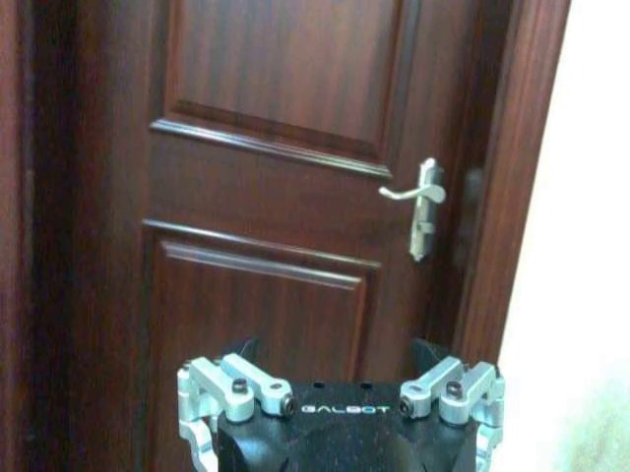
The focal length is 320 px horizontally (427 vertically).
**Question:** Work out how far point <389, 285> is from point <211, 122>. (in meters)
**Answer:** 0.414m

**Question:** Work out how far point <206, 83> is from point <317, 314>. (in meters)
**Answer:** 0.387m

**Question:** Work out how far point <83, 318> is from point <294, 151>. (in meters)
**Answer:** 0.474m

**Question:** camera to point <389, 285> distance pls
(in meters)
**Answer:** 0.646m

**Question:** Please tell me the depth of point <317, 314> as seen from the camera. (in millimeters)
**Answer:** 646mm

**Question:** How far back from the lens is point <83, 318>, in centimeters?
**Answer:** 61.6cm

